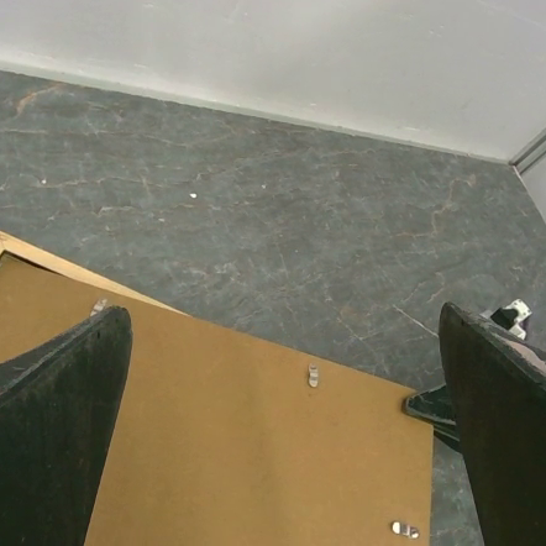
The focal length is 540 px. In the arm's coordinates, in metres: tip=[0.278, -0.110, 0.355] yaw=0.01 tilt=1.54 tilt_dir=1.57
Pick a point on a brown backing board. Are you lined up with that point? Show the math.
Brown backing board: at (257, 460)
Going straight down, the gripper lands at: (94, 533)
Error right in the image ≈ 0.119 m
Error up in the image ≈ 0.062 m
Image right, in the arm's axes = (cos(yaw), sin(yaw)) = (cos(0.01), sin(0.01)) = (1.000, 0.010)
Image up, in the arm's axes = (-sin(yaw), cos(yaw)) = (-0.010, 1.000)
Move = error right · image right + error up · image up = 0.119 · (1.000, 0.010) + 0.062 · (-0.010, 1.000) = (0.118, 0.063) m
New position = tip + move = (0.278, -0.110) + (0.118, 0.063) = (0.396, -0.047) m
Distance to move = √(0.118² + 0.063²) = 0.134 m
Lined up (within 0.02 m)? 0.134 ≥ 0.02, so no
